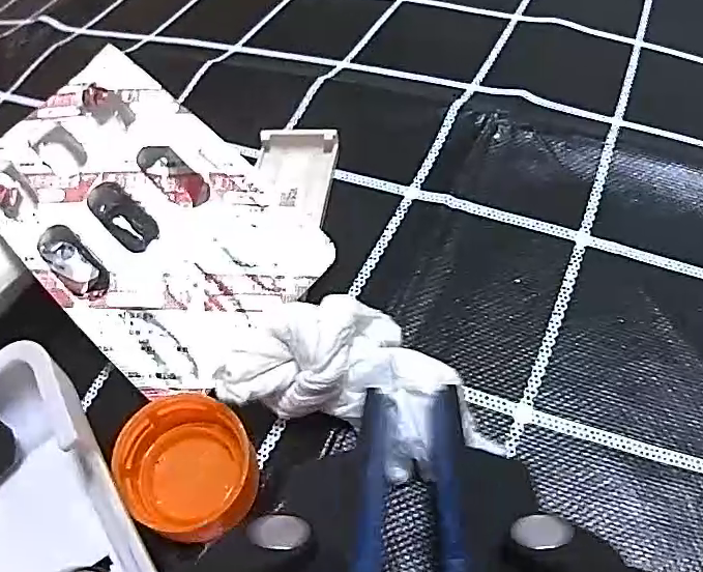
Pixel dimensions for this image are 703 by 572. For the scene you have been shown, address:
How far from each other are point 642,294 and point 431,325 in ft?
0.171

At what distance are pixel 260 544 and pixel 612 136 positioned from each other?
155mm

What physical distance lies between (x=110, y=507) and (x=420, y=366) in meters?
0.068

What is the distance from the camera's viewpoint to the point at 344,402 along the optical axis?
12.9cm

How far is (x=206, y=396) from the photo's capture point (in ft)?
0.462

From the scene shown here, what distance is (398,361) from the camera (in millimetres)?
127

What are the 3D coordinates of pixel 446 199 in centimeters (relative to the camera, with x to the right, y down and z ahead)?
(2.6, -2.3, 17.0)

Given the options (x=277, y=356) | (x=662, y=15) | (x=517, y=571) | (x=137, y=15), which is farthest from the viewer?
(x=137, y=15)

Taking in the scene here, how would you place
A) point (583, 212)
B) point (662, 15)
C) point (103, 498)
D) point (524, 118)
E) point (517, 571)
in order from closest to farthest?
1. point (517, 571)
2. point (103, 498)
3. point (583, 212)
4. point (524, 118)
5. point (662, 15)

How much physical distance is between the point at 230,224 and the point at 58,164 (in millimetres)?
52

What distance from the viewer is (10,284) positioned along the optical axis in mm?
152

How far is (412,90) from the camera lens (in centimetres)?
20.1

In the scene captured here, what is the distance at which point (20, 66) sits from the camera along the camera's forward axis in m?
0.257

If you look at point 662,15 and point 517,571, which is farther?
point 662,15

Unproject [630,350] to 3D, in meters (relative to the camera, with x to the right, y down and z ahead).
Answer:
(0.063, 0.015, 0.135)

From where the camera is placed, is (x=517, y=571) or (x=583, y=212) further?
(x=583, y=212)

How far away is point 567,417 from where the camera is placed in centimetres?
12.8

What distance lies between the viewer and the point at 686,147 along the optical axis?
0.170 meters

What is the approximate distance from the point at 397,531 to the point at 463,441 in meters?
0.027

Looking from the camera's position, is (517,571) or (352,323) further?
(352,323)

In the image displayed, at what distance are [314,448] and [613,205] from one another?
3.95 inches

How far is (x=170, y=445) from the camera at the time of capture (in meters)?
0.132

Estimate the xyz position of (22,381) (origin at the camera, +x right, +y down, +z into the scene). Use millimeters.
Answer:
(-73, 21, 127)
